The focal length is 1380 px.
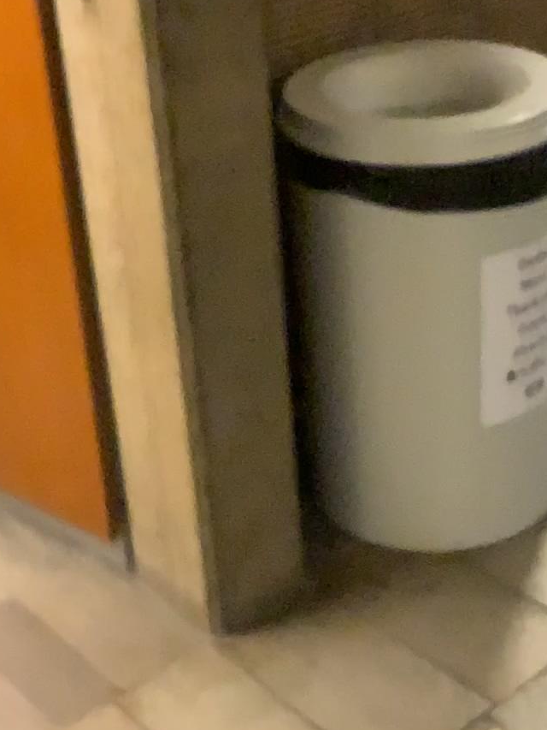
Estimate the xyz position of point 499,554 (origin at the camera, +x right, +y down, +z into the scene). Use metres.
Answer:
(0.37, 0.31, 2.27)

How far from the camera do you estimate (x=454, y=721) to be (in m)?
1.94

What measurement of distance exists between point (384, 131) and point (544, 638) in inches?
31.4

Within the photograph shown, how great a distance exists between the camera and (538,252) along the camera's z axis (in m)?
2.06

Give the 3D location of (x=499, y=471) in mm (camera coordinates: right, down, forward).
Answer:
(363, 170, 2213)

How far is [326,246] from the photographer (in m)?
2.05

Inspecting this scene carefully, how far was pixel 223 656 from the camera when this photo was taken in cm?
210

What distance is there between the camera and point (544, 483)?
91.4 inches

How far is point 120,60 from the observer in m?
1.76

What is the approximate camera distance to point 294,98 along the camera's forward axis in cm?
219

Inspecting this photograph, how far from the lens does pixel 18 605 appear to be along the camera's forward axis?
2237 mm

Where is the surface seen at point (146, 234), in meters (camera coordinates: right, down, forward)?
(-0.17, -0.17, 1.84)

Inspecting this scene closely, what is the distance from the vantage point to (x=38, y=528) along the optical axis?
2.38 meters
